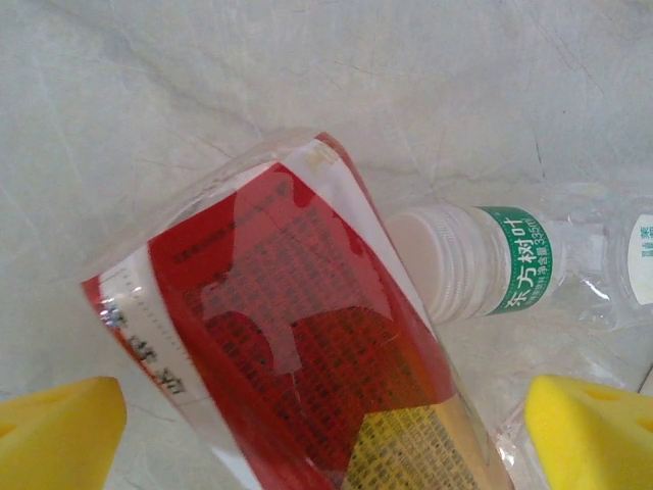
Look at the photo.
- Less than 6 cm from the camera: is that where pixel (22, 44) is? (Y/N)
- N.
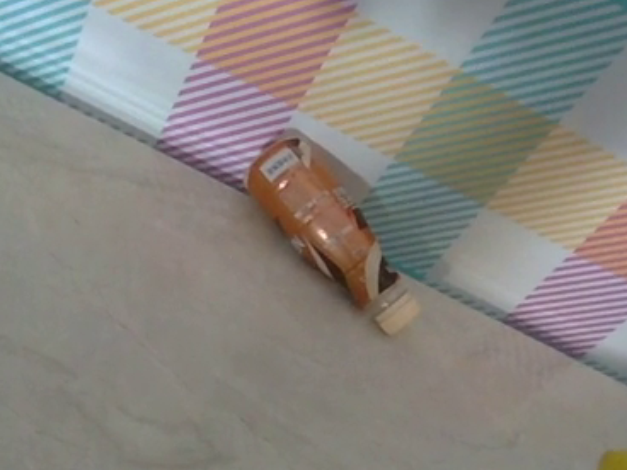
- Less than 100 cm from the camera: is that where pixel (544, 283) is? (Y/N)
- Y.
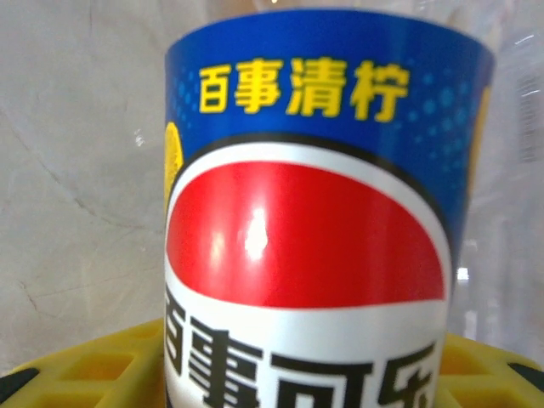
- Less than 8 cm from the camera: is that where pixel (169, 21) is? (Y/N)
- N.
